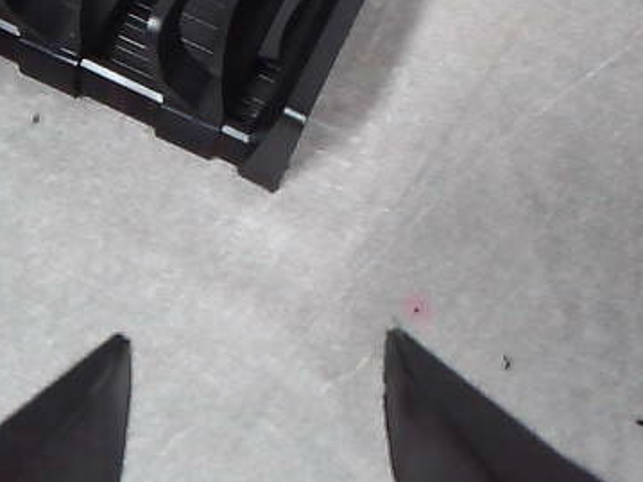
(1) depth of the spot at x=466, y=183
[centimeters] Answer in a sentence.
Solution: The z-distance from the camera to the spot at x=466, y=183 is 32.0 cm.
(2) Estimate how far from the lens the spot at x=214, y=160 is. [centimeters] Answer in a sentence.
Solution: The spot at x=214, y=160 lies at roughly 30.5 cm from the camera.
(3) distance from camera to the spot at x=346, y=318? [centimeters] Answer in a sentence.
Solution: Along the camera's viewing axis, the spot at x=346, y=318 is 30.3 cm out.
(4) Give me the range from the camera to the spot at x=385, y=312. [centimeters] Answer in a sentence.
Solution: The camera's distance to the spot at x=385, y=312 comes out to 30.6 cm.
(5) Say the depth of the spot at x=382, y=11. [centimeters] Answer in a sentence.
Solution: The spot at x=382, y=11 sits 32.8 cm from the camera.
(6) What distance separates the spot at x=342, y=0 from the camera? [centimeters] Answer in a sentence.
Solution: The depth at the spot at x=342, y=0 is 24.1 cm.
(7) How far apart, point to point, are the spot at x=466, y=183 and the spot at x=346, y=318? [centimeters] Answer in a sentence.
Solution: The actual distance between the spot at x=466, y=183 and the spot at x=346, y=318 is close to 7.2 cm.
